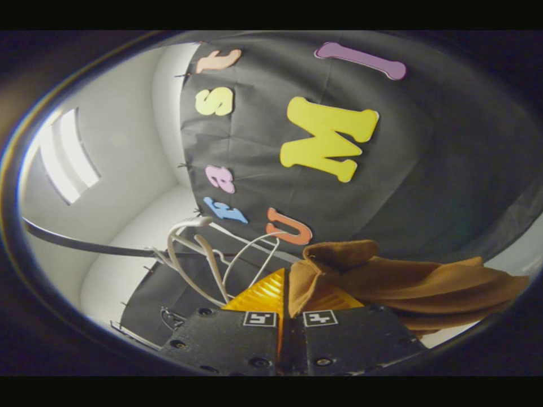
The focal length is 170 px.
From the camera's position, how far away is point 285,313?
75 mm

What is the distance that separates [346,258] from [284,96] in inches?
19.59

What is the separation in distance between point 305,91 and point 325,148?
0.225 metres

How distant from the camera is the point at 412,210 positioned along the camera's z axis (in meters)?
0.481

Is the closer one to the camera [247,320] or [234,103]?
[247,320]

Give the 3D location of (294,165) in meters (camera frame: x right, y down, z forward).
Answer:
(0.082, -0.157, 0.602)

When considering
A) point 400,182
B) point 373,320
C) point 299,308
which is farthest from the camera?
point 400,182

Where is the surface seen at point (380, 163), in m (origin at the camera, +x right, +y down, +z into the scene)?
(0.329, -0.152, 0.434)

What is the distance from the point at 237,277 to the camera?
41.24 inches

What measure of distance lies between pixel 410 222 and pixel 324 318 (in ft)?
2.296

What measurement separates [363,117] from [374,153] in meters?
0.135

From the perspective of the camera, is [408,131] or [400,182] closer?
[408,131]

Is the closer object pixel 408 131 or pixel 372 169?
pixel 408 131

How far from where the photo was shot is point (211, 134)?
0.653 metres

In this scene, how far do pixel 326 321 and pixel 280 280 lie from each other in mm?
68

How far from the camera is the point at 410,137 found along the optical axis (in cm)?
29.9

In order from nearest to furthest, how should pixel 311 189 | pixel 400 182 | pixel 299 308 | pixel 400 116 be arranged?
pixel 299 308 → pixel 400 116 → pixel 400 182 → pixel 311 189

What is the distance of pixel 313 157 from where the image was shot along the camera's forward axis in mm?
541

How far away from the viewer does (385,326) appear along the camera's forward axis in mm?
41

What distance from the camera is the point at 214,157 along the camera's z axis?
0.753 m

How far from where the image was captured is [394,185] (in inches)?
18.21

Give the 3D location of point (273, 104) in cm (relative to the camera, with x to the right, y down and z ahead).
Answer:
(-0.5, -35.1, 43.9)

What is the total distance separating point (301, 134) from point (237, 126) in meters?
0.248
